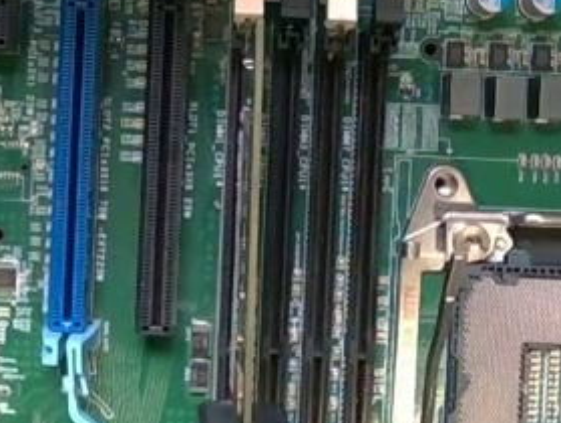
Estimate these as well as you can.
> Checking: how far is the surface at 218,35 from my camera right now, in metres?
The surface at 218,35 sits about 0.188 m away.
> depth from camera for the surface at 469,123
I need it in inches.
It's about 7.7 in away.
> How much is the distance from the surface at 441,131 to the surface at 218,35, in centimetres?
5.8 cm or so.
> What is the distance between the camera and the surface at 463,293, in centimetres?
19.9 cm or so.
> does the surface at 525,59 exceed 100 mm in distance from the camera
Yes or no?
Yes
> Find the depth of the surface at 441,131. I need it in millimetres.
That's 195 mm.
